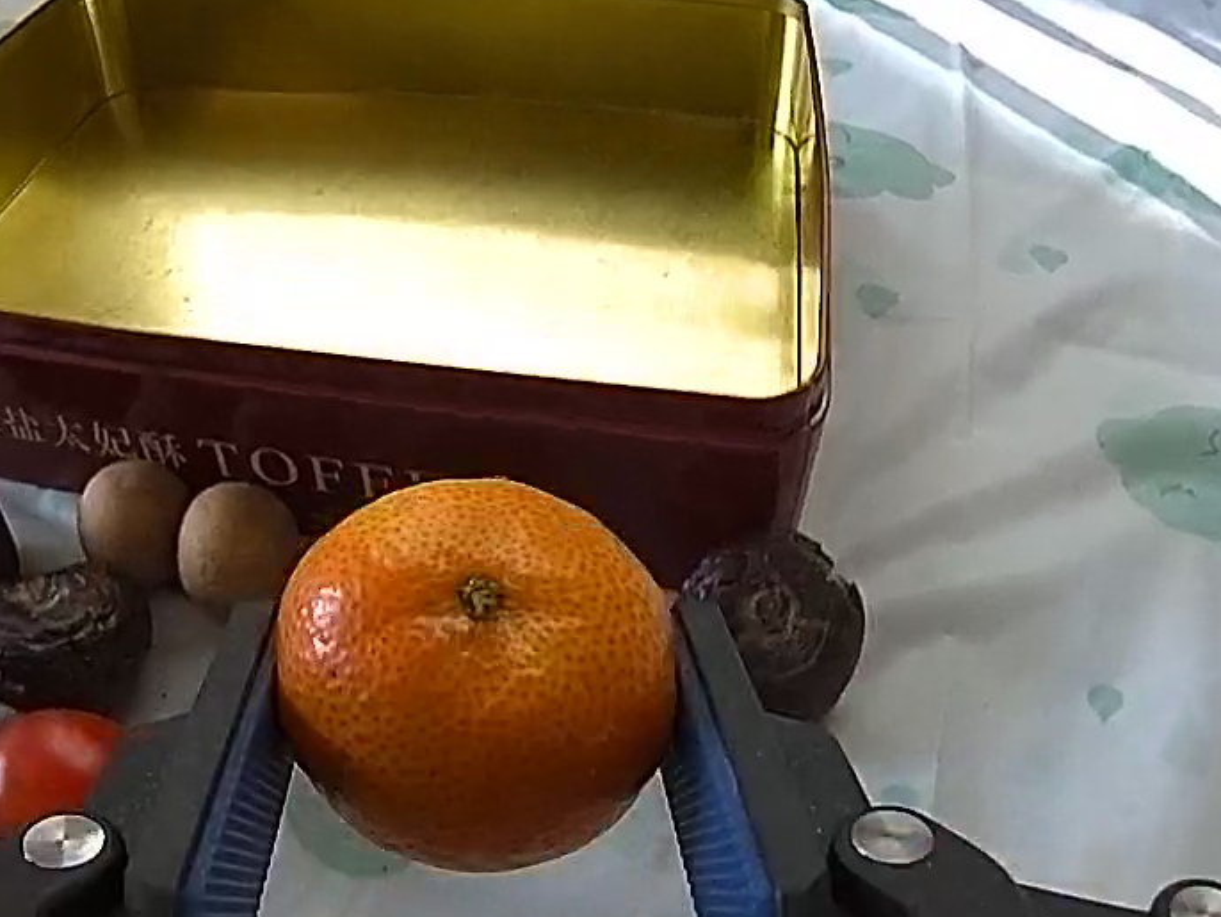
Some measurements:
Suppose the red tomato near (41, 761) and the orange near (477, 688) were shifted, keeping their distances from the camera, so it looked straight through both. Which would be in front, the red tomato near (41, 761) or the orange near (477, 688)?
The orange
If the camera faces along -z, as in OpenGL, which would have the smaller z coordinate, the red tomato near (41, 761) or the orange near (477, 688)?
The red tomato
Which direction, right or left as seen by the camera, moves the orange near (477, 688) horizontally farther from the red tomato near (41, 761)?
Right
